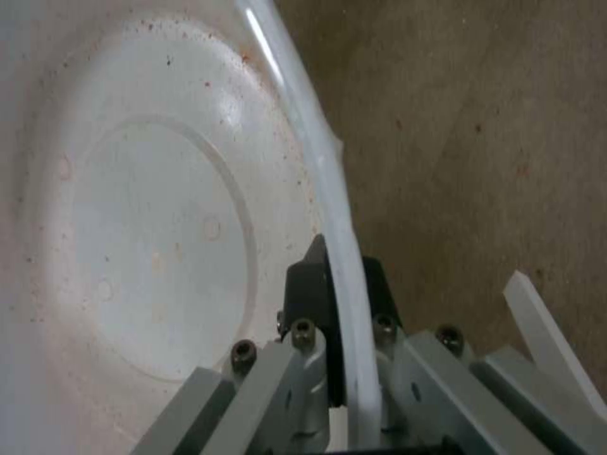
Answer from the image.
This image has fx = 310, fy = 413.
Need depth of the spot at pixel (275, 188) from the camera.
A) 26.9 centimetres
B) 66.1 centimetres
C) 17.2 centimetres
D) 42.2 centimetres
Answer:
C) 17.2 centimetres
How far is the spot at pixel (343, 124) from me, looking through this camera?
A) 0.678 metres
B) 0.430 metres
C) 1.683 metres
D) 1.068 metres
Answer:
A) 0.678 metres
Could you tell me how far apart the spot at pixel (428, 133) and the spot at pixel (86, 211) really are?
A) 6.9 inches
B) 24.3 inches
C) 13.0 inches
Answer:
B) 24.3 inches
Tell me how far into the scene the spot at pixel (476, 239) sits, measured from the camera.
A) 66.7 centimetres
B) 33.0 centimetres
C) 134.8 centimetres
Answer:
A) 66.7 centimetres
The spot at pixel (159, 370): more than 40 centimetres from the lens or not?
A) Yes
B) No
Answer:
B) No
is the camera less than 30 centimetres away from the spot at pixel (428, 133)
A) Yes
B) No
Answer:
B) No
